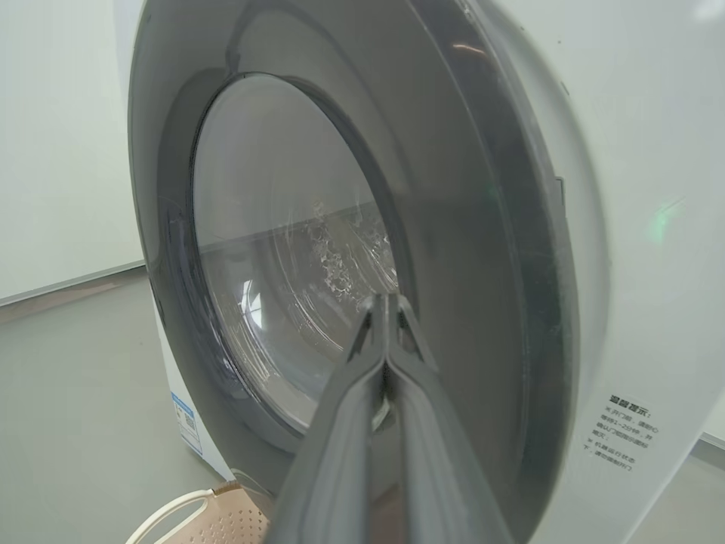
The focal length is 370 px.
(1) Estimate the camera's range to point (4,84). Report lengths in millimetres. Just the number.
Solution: 783
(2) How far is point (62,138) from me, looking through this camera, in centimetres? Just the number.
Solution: 88.5
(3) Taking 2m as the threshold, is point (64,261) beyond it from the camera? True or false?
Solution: false
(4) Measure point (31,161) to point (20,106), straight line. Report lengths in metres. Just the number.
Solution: 0.117
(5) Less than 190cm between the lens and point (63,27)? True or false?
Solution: true
